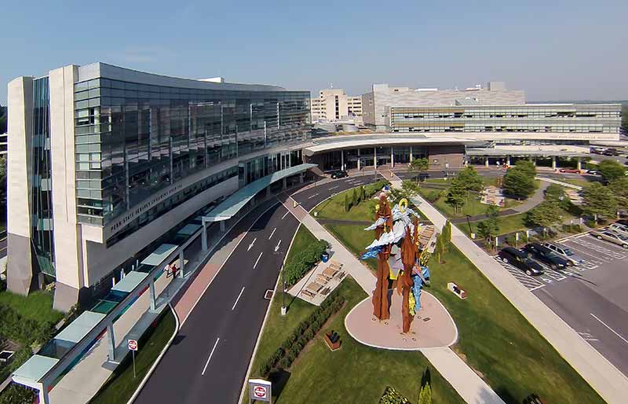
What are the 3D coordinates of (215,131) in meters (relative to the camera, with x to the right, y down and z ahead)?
(-12.30, -8.77, 48.25)

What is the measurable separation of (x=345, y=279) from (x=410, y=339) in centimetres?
1005

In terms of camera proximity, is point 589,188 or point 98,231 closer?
point 98,231

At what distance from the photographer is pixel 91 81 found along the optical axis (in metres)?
27.7

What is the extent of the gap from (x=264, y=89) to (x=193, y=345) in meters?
43.5

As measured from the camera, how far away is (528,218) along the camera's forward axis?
1829 inches

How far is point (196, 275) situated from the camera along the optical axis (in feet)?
120

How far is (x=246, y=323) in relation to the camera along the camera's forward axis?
2919 cm

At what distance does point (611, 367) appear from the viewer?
24203 millimetres

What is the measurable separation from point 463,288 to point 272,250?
64.9 ft

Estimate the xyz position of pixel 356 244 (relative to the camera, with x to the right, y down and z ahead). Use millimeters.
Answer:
(4817, 4817, 43500)

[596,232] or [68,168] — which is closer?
[68,168]

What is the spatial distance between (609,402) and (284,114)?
5716cm

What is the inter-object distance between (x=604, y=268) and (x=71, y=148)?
1888 inches

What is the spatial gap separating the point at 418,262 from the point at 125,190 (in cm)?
2366

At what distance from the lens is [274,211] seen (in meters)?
55.9

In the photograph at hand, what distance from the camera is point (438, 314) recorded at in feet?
95.9

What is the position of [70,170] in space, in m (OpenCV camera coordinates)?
(-18.49, -2.41, 29.31)

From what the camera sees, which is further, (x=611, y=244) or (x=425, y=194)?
(x=425, y=194)

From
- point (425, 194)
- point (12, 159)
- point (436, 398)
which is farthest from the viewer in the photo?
point (425, 194)

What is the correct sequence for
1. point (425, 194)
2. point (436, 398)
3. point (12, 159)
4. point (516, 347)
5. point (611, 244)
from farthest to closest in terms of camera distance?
point (425, 194) > point (611, 244) > point (12, 159) > point (516, 347) > point (436, 398)

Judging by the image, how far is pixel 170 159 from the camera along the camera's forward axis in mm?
39000

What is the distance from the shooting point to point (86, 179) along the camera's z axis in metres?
28.8
